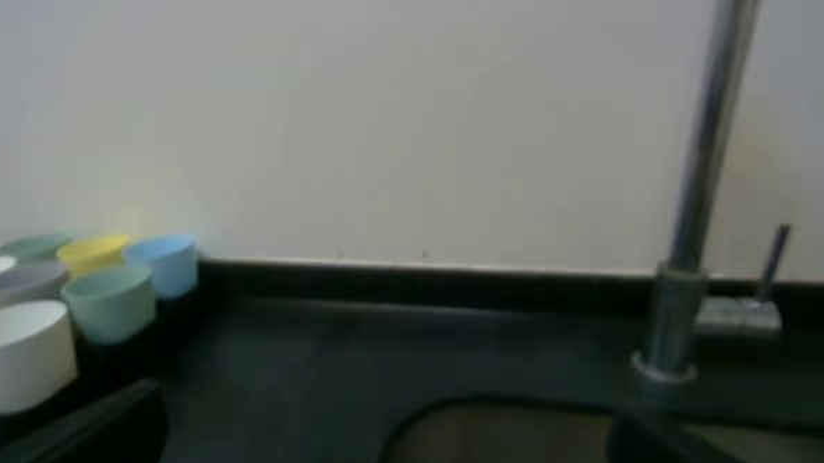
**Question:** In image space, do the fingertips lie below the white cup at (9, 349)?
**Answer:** Yes.

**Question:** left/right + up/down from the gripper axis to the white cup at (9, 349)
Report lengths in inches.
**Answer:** Left: 11.2 inches / down: 5.7 inches.

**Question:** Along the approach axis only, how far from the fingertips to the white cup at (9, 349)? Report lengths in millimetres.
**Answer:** 188 millimetres.

